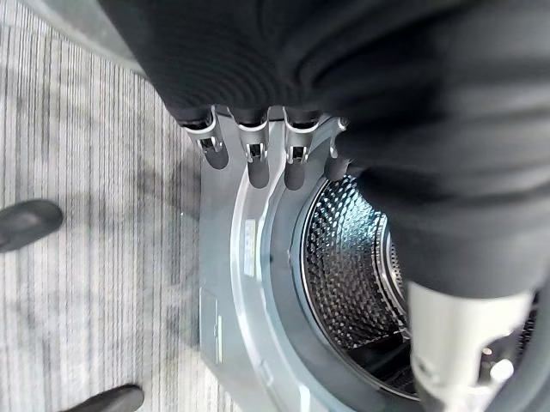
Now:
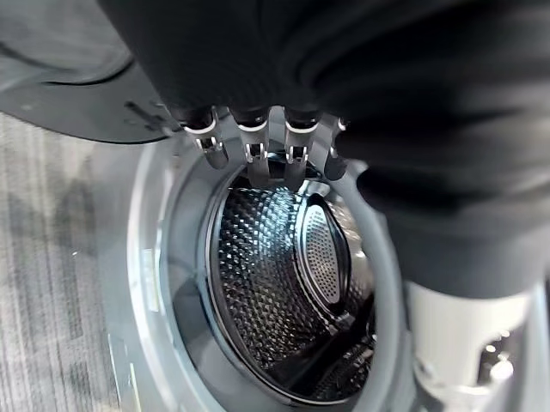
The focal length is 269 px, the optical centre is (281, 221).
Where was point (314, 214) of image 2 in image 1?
hidden
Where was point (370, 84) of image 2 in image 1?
on the gripper
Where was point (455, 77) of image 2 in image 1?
on the gripper
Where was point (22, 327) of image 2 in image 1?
[137, 267]
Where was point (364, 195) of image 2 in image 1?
on the gripper
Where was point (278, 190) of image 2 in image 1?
hidden
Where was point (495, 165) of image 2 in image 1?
on the gripper
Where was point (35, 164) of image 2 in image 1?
[161, 132]
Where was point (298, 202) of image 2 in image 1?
hidden
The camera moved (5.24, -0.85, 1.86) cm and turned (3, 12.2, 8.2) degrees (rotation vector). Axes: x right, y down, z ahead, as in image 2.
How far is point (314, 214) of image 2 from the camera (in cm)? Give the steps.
Same point in image 1: hidden, so can't triangulate
Depth ≈ 68.0 cm
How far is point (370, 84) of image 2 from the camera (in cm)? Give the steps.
Same point in image 1: it moves with the camera, so can't triangulate
Depth ≈ 5.5 cm
